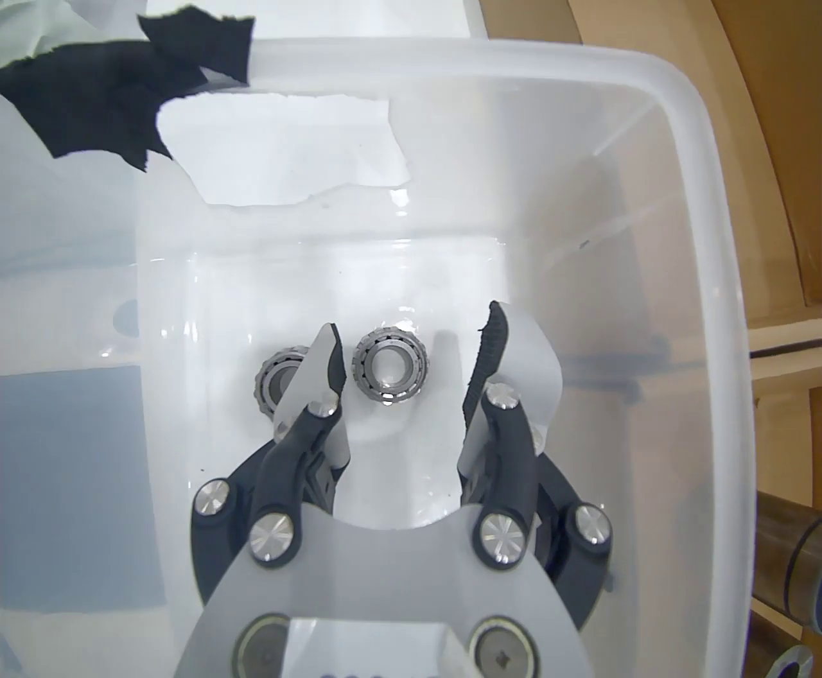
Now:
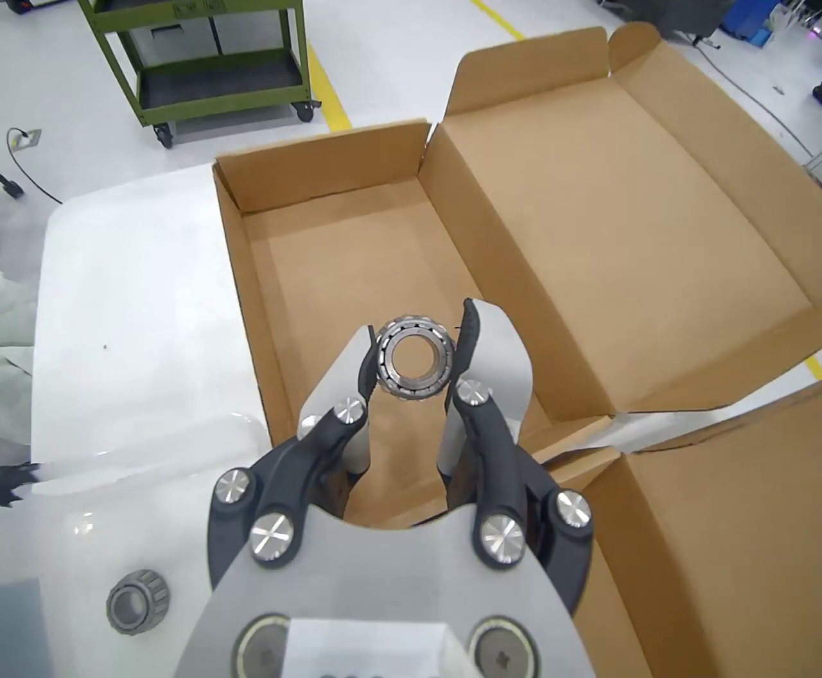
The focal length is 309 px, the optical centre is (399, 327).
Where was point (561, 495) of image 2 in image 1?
on the gripper
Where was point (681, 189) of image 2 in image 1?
out of view
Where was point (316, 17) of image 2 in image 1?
out of view
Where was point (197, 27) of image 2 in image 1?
out of view
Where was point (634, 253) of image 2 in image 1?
out of view
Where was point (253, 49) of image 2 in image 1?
out of view
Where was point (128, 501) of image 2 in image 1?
[286, 254]
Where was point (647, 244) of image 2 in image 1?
out of view
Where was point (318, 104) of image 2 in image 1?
out of view
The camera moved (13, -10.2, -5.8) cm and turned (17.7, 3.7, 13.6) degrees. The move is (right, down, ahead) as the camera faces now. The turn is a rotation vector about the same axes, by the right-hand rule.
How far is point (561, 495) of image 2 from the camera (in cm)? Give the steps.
In image 1: it moves with the camera, so can't triangulate
Estimated depth ≈ 7.1 cm
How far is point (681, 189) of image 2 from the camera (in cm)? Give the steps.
In image 1: out of view, so can't triangulate
Estimated depth ≈ 24.7 cm
